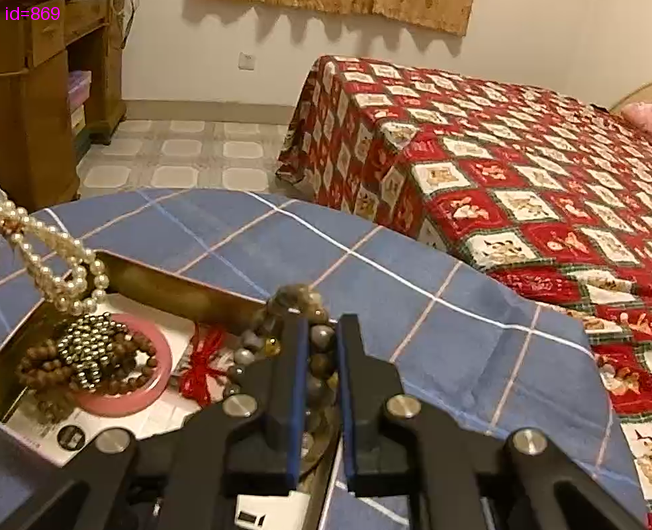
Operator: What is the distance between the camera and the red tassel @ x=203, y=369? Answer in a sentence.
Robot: That's 25.7 cm.
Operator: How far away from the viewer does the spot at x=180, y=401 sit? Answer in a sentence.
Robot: It's 24.0 cm away.
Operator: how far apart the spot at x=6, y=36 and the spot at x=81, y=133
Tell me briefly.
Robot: Somewhere around 91.0 cm.
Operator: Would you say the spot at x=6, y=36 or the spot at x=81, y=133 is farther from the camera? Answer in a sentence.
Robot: The spot at x=81, y=133 is further away.
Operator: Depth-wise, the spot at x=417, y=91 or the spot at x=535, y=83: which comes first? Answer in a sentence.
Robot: The spot at x=417, y=91 is closest.
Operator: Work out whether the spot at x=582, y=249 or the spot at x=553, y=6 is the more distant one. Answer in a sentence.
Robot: The spot at x=553, y=6, it's more distant.
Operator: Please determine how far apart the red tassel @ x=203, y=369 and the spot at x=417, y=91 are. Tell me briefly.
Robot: Approximately 95.5 cm.
